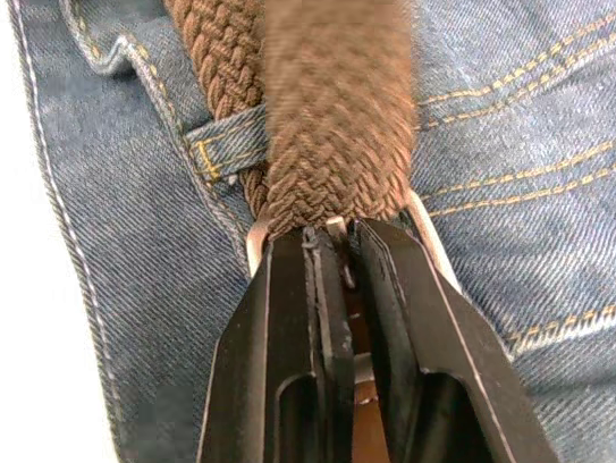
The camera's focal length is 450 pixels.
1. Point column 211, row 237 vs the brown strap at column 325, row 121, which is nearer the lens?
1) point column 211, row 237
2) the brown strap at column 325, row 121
2
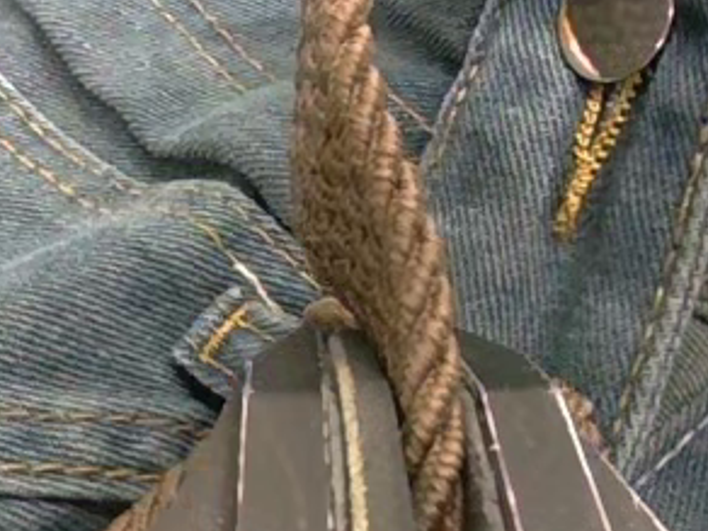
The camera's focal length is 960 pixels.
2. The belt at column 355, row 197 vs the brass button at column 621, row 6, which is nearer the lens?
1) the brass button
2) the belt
2
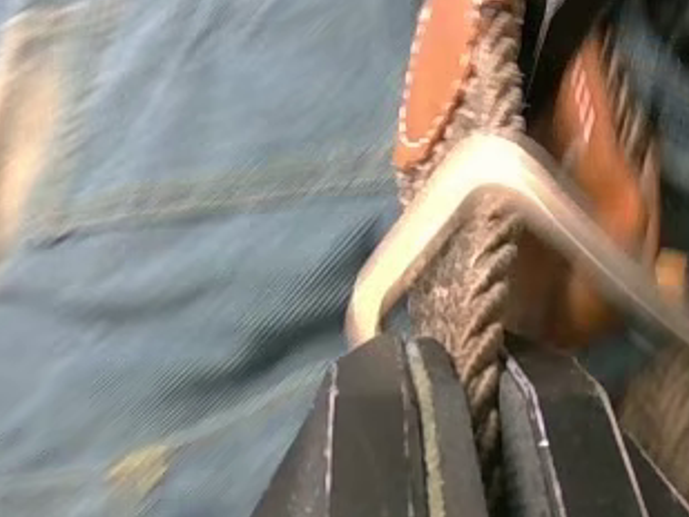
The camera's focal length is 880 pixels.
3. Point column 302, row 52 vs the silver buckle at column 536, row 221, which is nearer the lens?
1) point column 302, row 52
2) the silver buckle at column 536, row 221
2
